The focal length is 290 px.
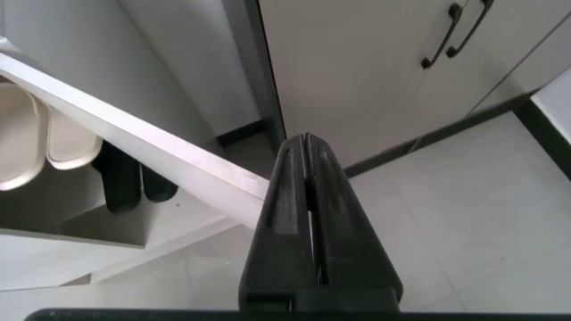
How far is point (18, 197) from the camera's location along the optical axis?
64.9 centimetres

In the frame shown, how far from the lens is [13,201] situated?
2.114ft

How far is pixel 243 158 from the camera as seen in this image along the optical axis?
1.172 meters

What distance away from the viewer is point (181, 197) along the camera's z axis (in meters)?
0.893

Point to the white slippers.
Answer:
[37,134]

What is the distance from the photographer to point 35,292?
3.001 feet

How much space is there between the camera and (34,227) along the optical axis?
0.622 m

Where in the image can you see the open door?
(161, 146)

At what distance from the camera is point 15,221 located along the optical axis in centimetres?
62.9

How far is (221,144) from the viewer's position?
45.50 inches
